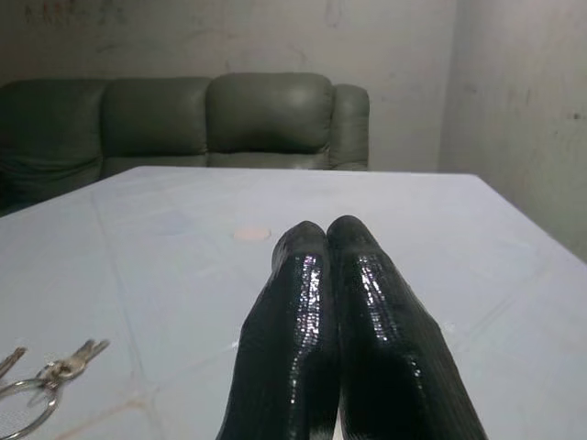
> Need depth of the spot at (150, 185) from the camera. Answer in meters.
0.781 m.
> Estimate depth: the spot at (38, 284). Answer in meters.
0.358 m.
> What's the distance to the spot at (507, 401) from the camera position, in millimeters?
224 mm.
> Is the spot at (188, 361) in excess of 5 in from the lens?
Yes.
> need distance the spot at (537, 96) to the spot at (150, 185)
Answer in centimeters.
92.5 cm.
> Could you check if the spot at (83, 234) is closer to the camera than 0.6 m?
Yes.
